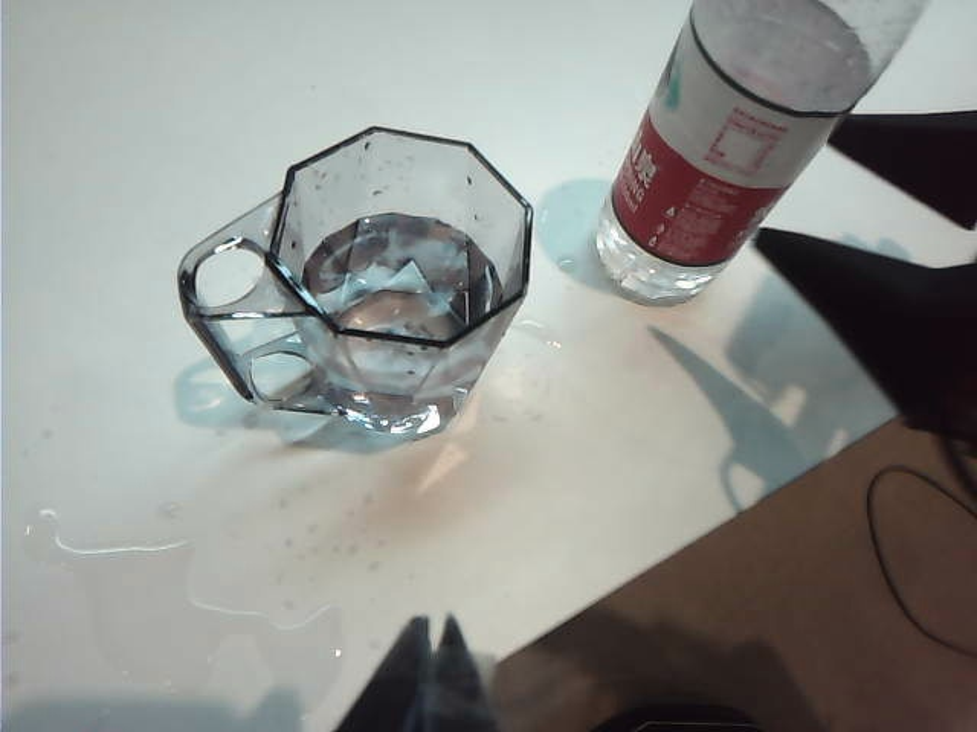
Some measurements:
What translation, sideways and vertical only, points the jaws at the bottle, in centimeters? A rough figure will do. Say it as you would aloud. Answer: right by eight centimetres / up by three centimetres
